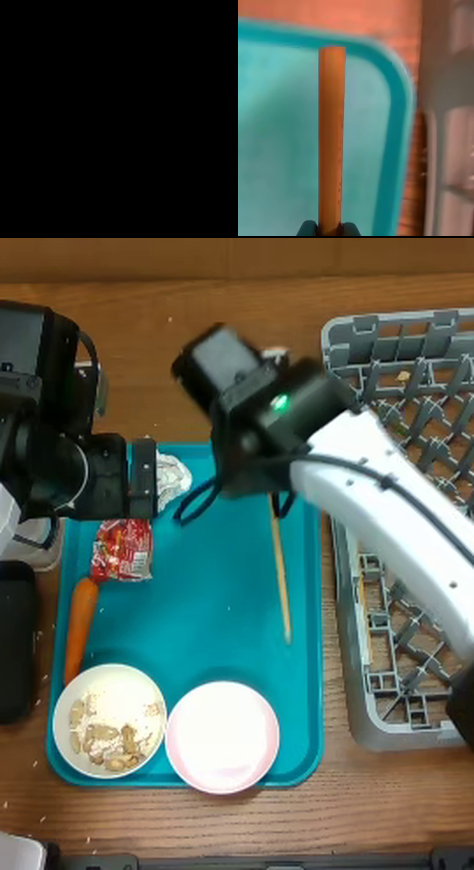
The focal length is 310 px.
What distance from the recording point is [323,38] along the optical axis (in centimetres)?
23.4

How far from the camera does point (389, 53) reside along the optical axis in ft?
0.778

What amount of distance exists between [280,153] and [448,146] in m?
0.125

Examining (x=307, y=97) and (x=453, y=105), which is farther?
(x=307, y=97)

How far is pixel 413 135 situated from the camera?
255mm

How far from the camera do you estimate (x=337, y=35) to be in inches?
9.19

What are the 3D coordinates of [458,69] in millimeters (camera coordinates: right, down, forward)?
(63, -30, 198)

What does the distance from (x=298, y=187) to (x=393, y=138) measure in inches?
3.34

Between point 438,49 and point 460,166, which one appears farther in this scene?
point 438,49

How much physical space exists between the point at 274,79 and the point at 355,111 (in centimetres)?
6.8

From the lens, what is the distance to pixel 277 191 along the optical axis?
241 mm

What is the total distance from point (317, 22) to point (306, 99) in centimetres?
6.1

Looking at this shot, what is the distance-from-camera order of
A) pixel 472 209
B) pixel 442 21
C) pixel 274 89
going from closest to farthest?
pixel 472 209 → pixel 442 21 → pixel 274 89

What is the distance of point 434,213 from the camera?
0.217 m

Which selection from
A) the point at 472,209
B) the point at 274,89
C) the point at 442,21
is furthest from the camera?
the point at 274,89

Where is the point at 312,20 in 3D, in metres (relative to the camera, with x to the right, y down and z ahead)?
(-0.035, -0.077, 0.245)

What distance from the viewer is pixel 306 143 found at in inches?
9.61

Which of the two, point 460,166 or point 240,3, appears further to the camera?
point 240,3

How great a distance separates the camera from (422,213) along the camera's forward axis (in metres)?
0.258

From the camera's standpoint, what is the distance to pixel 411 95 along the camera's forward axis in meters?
0.240

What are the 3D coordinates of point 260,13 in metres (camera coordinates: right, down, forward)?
(-0.075, -0.082, 0.240)

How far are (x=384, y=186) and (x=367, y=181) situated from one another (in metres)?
0.014

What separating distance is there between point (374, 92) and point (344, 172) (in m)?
0.069
